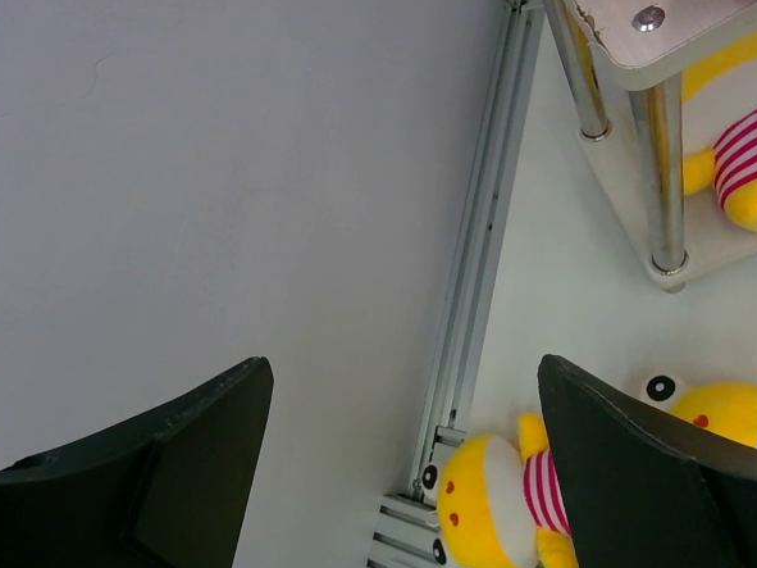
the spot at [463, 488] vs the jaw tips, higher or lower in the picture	Lower.
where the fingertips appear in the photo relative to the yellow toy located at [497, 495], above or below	Above.
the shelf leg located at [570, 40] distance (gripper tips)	14.1 in.
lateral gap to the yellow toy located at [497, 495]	3.3 in to the right.
